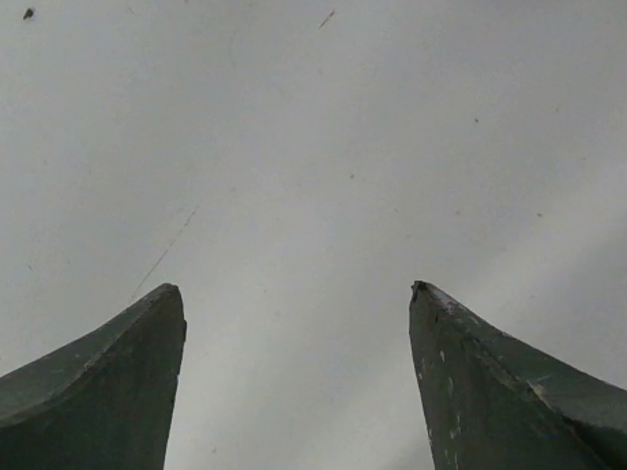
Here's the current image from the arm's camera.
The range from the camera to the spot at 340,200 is 302 millimetres.
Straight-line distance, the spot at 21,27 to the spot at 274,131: 125 millimetres.
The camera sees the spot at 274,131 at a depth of 288 millimetres.
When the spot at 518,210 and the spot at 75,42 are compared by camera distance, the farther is the spot at 518,210.
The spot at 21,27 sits 260 millimetres from the camera.
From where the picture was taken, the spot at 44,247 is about 288 millimetres away.
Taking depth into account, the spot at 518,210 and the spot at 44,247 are 247 millimetres apart.
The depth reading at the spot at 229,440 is 333 millimetres.
